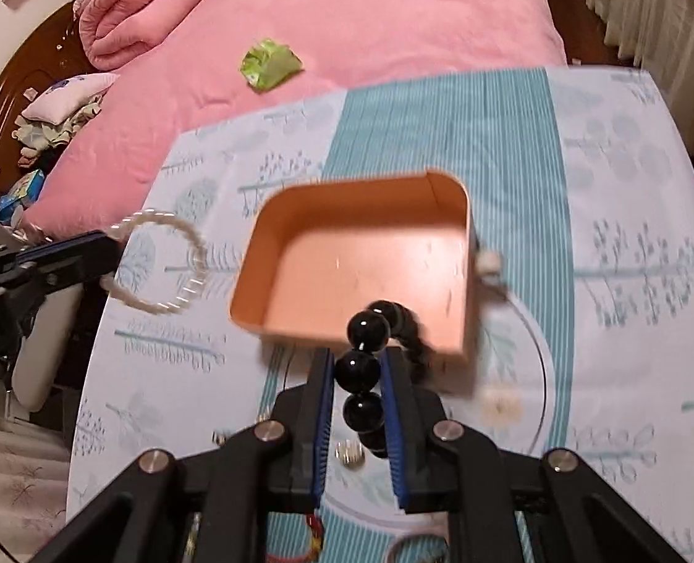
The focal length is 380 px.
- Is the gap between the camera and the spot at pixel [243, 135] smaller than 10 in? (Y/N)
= N
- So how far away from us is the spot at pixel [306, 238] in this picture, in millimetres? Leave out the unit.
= 339
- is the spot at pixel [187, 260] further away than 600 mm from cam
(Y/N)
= N
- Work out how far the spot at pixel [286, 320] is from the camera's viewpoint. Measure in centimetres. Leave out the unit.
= 31.3
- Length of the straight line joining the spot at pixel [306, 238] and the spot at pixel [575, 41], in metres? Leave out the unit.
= 1.526
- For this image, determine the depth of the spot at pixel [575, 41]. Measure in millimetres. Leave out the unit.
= 1090
